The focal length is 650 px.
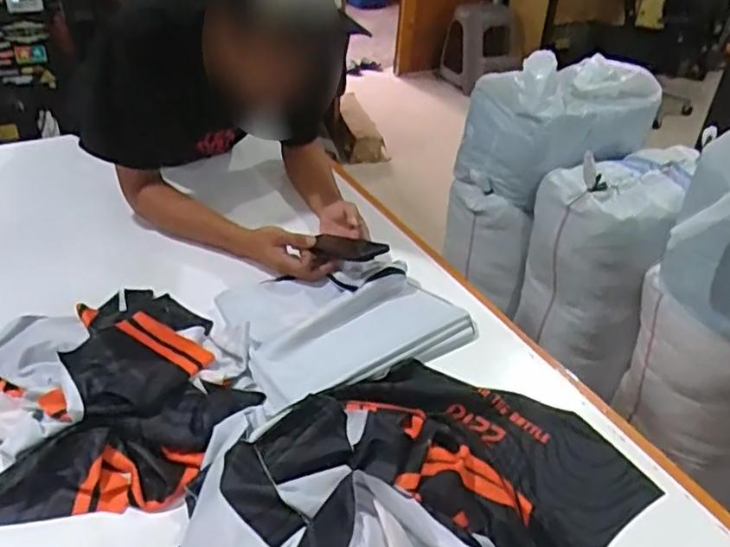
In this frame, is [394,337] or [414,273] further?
[414,273]

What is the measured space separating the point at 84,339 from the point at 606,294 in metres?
1.03

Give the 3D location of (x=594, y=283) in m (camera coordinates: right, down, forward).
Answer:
(0.495, 0.021, 1.402)

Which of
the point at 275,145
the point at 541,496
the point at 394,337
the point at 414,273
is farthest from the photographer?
the point at 275,145

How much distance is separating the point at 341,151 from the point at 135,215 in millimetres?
1554

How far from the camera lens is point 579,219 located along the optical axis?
55.62 inches

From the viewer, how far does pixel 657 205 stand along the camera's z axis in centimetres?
136.8

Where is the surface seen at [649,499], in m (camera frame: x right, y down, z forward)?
(0.330, 0.262, 0.754)

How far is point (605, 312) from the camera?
139.9cm

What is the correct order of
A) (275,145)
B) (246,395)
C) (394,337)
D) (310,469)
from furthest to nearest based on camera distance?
1. (275,145)
2. (394,337)
3. (246,395)
4. (310,469)

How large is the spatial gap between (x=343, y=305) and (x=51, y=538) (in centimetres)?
47.1

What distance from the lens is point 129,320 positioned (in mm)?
880

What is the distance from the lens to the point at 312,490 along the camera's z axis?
25.16 inches

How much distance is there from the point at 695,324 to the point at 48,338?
1.14m

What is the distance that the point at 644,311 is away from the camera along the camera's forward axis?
4.553 ft

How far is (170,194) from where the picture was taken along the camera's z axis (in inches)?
45.27

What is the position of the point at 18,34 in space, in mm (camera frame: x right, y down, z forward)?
(-1286, -888, 2415)

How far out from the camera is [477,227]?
163.4 cm

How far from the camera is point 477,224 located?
1628mm

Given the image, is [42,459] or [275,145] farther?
[275,145]

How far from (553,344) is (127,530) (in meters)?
1.10

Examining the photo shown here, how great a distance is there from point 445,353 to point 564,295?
2.203 feet

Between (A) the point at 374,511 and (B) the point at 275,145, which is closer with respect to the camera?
(A) the point at 374,511
